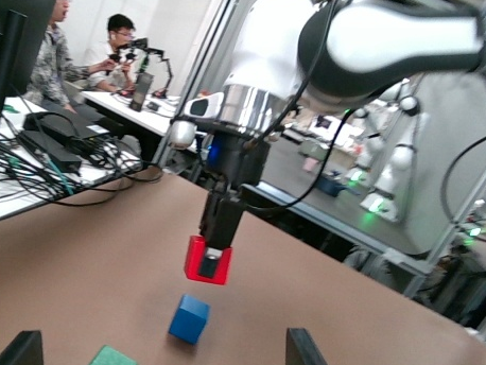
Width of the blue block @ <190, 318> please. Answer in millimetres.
48 millimetres
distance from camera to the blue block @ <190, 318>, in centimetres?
62.6 centimetres
